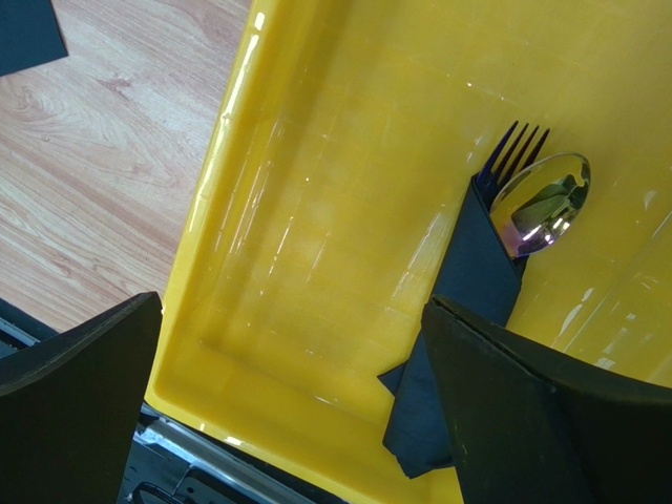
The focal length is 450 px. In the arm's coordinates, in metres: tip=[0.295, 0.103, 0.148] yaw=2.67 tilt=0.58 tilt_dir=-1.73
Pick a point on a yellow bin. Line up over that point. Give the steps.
Yellow bin: pixel (321, 242)
Going straight down, the gripper lands at: (334, 205)
Offset right in the picture ≈ -0.008 m
Offset up in the picture ≈ -0.024 m
Picture right, in the arm's axes = (cos(yaw), sin(yaw)) = (cos(2.67), sin(2.67)) = (-0.891, 0.454)
Picture up, in the arm's axes = (-sin(yaw), cos(yaw)) = (-0.454, -0.891)
Move = offset right × picture right + offset up × picture up = -0.008 × (-0.891, 0.454) + (-0.024) × (-0.454, -0.891) = (0.018, 0.018) m
Goal = tip + move = (0.295, 0.103) + (0.018, 0.018) = (0.313, 0.121) m
Distance to move = √(0.018² + 0.018²) = 0.025 m
Lined up before moving (within 0.02 m)? 0.025 ≥ 0.02, so no
